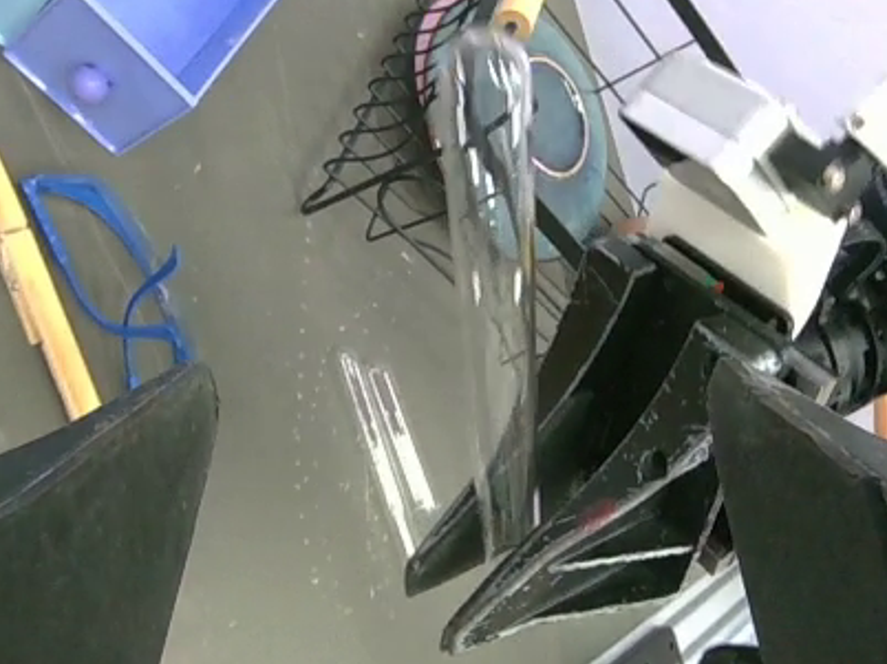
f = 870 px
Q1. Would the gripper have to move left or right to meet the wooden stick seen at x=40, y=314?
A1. Left!

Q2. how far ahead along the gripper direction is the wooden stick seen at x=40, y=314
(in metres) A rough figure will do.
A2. Estimated 0.15 metres.

